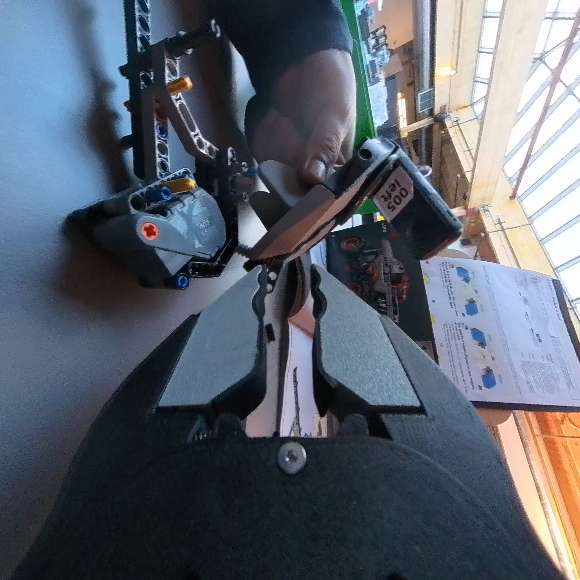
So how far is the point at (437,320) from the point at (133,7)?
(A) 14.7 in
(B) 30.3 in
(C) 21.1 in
(C)
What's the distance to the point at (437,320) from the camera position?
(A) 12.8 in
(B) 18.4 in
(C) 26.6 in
(B)
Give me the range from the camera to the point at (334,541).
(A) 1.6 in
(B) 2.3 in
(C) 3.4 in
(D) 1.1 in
(A)
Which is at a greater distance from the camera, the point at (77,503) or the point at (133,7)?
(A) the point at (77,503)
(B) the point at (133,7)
(B)
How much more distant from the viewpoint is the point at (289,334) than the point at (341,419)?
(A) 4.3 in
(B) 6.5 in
(B)
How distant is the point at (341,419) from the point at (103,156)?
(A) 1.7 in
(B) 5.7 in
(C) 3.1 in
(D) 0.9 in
(B)
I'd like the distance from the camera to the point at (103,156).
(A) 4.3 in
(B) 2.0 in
(A)
